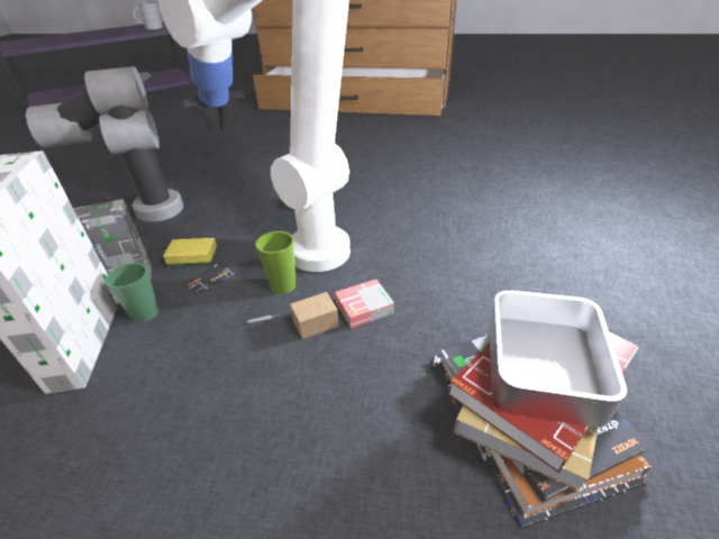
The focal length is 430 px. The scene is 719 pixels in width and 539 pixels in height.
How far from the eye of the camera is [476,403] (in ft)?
1.603

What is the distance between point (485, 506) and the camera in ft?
1.617

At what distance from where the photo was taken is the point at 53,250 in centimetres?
61.1

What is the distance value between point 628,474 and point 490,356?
0.645ft

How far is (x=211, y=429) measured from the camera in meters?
0.583

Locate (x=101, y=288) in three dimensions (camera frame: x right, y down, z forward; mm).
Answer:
(-442, 32, 735)

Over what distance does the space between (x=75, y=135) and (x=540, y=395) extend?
1.006 metres

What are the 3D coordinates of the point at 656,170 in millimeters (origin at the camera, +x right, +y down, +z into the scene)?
(780, -261, 1125)

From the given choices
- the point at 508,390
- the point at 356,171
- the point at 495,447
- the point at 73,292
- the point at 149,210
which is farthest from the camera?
the point at 356,171

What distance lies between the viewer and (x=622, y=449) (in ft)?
1.597

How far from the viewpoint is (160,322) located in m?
0.748

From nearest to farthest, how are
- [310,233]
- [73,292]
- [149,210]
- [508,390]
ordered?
[508,390]
[73,292]
[310,233]
[149,210]

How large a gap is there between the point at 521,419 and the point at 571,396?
60mm

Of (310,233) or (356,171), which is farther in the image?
(356,171)

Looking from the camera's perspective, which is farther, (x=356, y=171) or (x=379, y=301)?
(x=356, y=171)

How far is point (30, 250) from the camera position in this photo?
0.562 m

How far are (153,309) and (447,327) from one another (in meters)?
0.511

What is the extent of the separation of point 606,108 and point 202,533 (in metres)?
1.692

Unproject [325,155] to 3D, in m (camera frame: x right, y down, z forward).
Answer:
(-0.057, -0.190, 0.715)

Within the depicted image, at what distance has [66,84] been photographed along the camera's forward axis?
2.012 metres

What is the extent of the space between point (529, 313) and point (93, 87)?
0.904 metres

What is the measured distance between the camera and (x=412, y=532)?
0.475m

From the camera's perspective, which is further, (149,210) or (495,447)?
(149,210)
